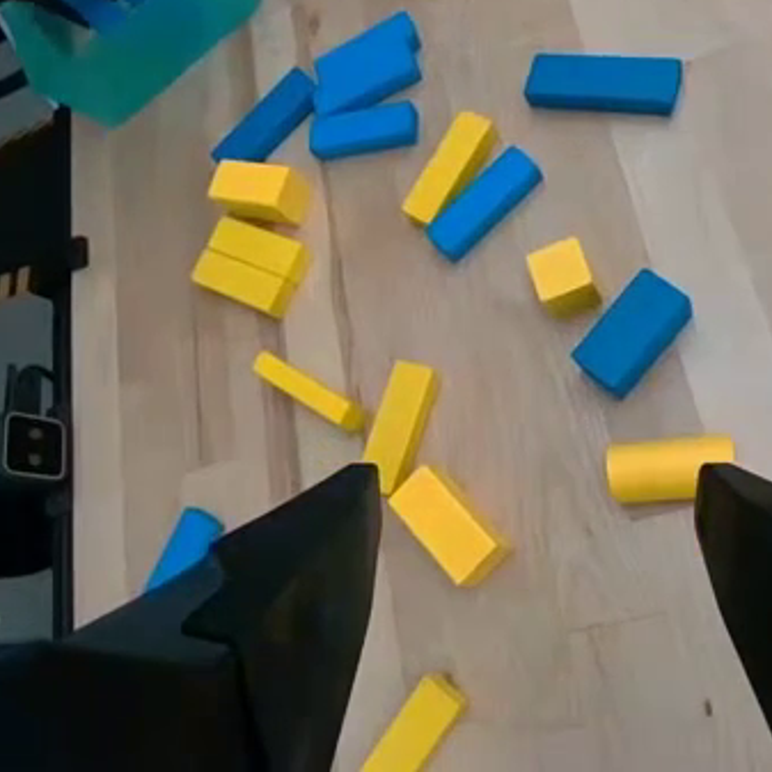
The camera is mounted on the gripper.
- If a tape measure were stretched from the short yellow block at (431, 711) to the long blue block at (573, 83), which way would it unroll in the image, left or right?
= right
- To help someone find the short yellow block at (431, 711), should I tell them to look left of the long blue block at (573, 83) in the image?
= yes
